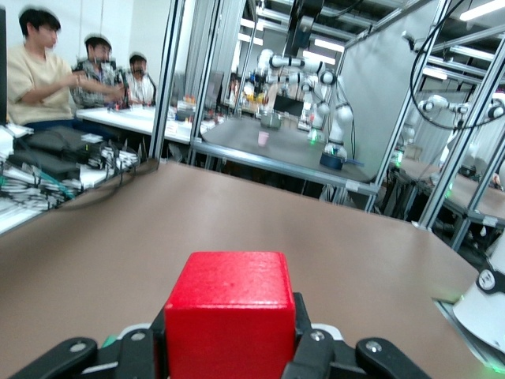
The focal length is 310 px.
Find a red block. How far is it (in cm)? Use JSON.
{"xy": [230, 304], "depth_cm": 11.2}
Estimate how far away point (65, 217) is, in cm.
70.7
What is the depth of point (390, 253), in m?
0.972
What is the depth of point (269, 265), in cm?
14.2
